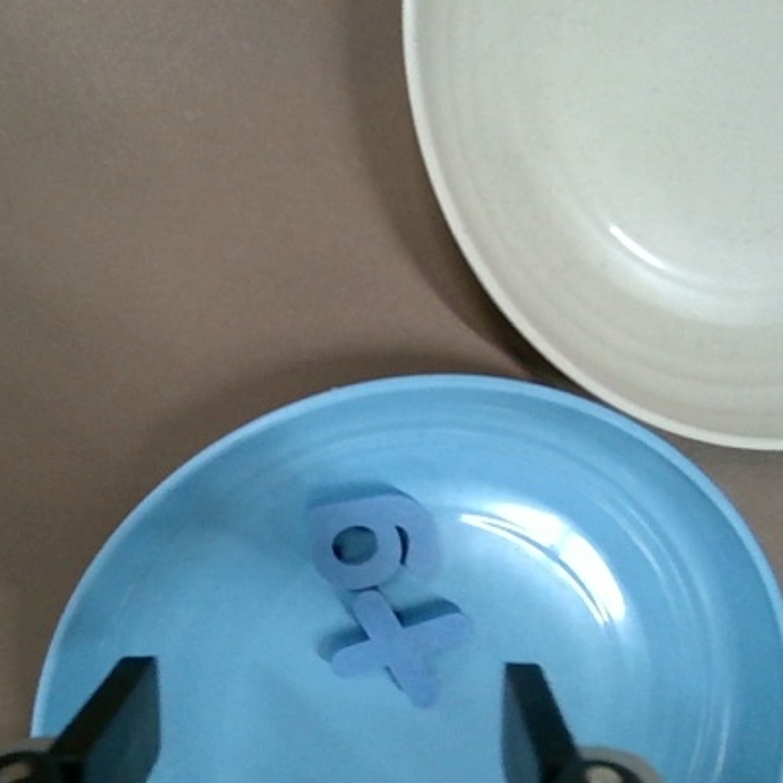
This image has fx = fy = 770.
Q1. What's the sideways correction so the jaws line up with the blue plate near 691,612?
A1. 95 mm to the right

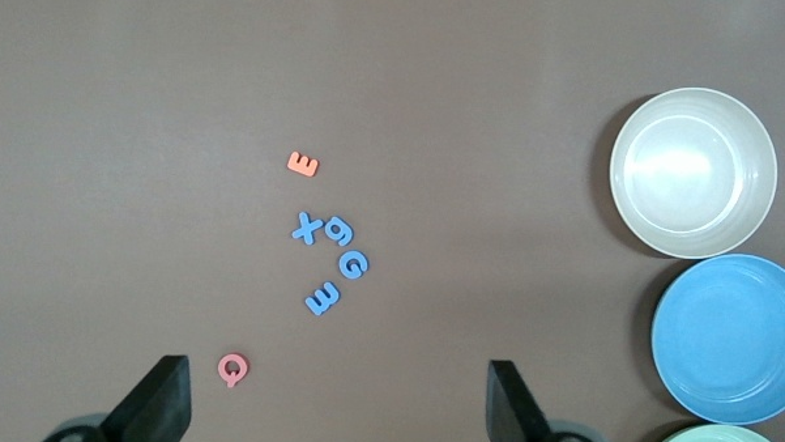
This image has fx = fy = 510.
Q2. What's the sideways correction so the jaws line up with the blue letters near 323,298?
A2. 46 mm to the left

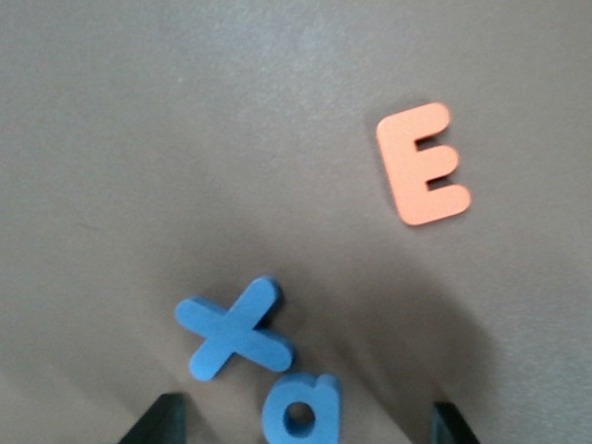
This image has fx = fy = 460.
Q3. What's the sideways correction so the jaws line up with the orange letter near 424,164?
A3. 35 mm to the right

